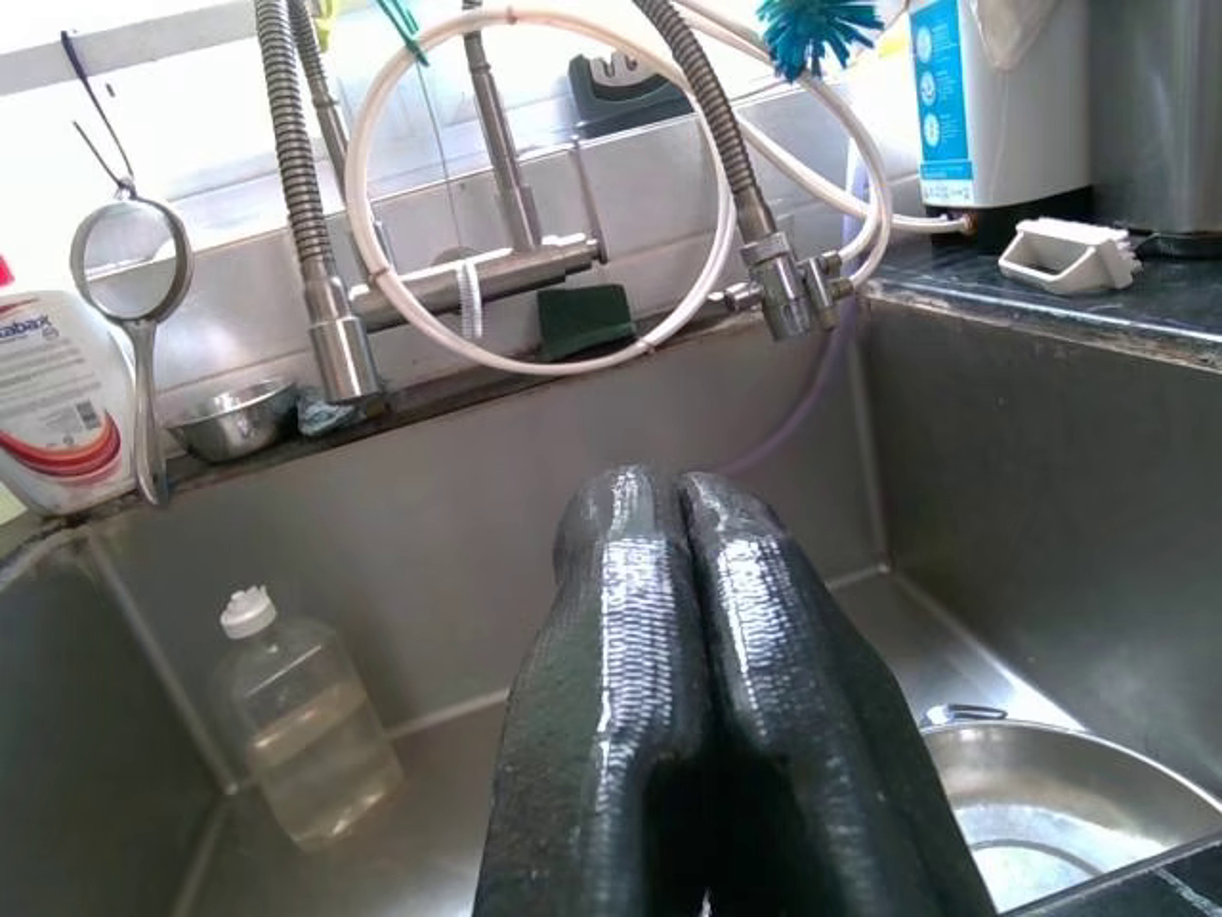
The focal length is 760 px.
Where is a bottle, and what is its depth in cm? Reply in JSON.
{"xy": [319, 759], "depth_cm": 47.7}
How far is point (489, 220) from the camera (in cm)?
52.6
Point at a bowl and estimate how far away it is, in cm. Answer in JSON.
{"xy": [231, 425], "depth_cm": 48.5}
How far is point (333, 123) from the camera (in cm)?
46.3
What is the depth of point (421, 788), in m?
0.509
